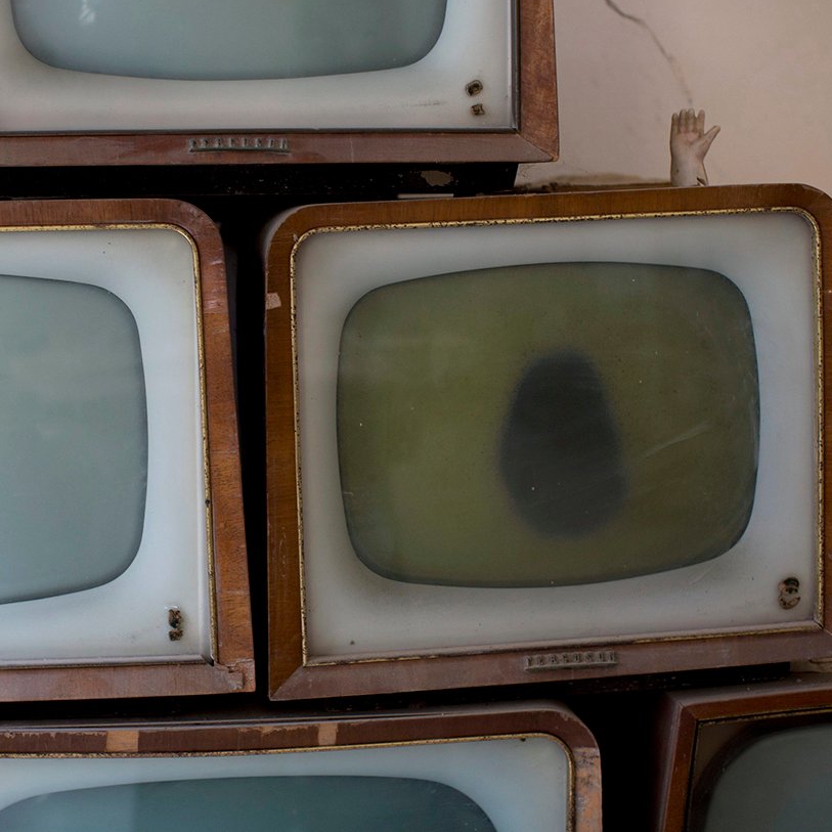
More than 0.7 m wide: is that true of the green tinted screen @ (x=549, y=424)? Reply YES or NO.
NO
